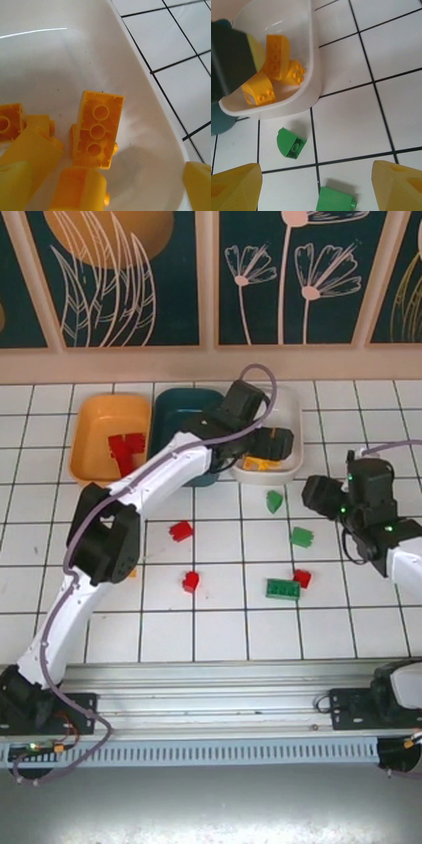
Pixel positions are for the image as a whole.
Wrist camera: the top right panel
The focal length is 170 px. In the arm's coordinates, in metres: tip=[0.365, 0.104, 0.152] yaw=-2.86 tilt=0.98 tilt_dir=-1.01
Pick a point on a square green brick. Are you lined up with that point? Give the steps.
Square green brick: pixel (336, 201)
Where the gripper would land if it went straight down: (360, 182)
Offset right in the picture ≈ -0.027 m
Offset up in the picture ≈ -0.019 m
Picture right, in the arm's axes = (cos(yaw), sin(yaw)) = (cos(-2.86), sin(-2.86)) = (-0.961, -0.278)
Picture up, in the arm's axes = (-sin(yaw), cos(yaw)) = (0.278, -0.961)
Move = offset right * picture right + offset up * picture up = -0.027 * (-0.961, -0.278) + (-0.019) * (0.278, -0.961) = (0.021, 0.026) m
Target = tip + move = (0.365, 0.104) + (0.021, 0.026) = (0.386, 0.130) m
Distance to move = sqrt(0.021^2 + 0.026^2) = 0.033 m
Lined up (within 0.02 m)? 0.033 >= 0.02, so no
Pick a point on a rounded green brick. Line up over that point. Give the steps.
Rounded green brick: pixel (289, 142)
Where the gripper would land if it went straight down: (360, 182)
Offset right in the picture ≈ -0.080 m
Offset up in the picture ≈ 0.050 m
Picture right, in the arm's axes = (cos(yaw), sin(yaw)) = (cos(-2.86), sin(-2.86)) = (-0.961, -0.278)
Picture up, in the arm's axes = (-sin(yaw), cos(yaw)) = (0.278, -0.961)
Move = offset right * picture right + offset up * picture up = -0.080 * (-0.961, -0.278) + 0.050 * (0.278, -0.961) = (0.091, -0.026) m
Target = tip + move = (0.365, 0.104) + (0.091, -0.026) = (0.456, 0.078) m
Distance to move = sqrt(0.091^2 + (-0.026)^2) = 0.095 m
Lined up before moving (within 0.02 m)? 0.095 >= 0.02, so no
